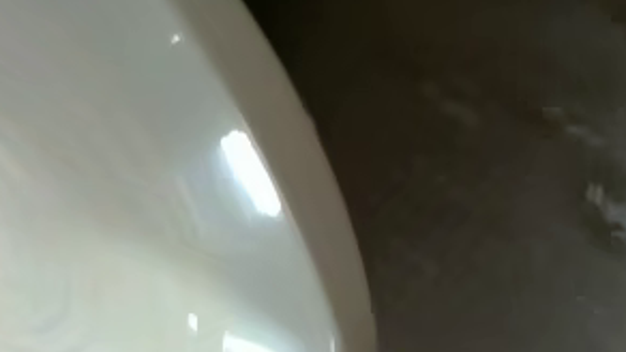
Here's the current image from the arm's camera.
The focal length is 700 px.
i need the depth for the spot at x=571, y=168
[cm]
Roughly 13.2 centimeters from the viewpoint.

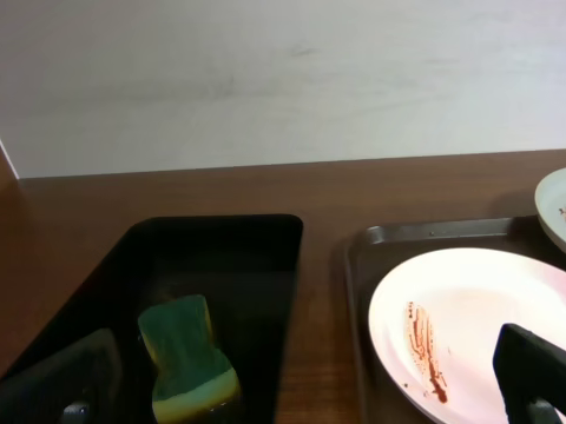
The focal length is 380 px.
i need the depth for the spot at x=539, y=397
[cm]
Roughly 7.3 centimeters from the viewpoint.

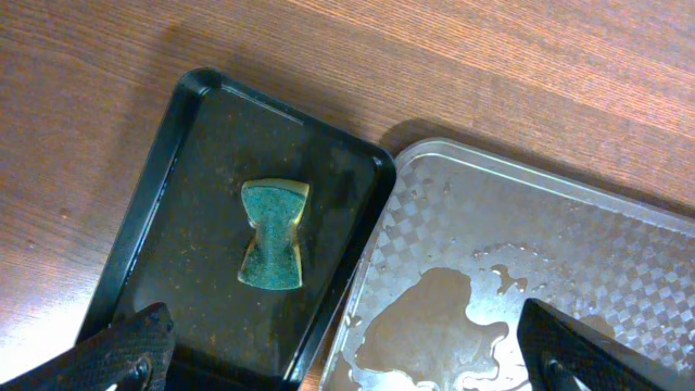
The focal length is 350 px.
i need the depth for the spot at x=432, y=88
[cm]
Roughly 32.4 centimeters from the viewpoint.

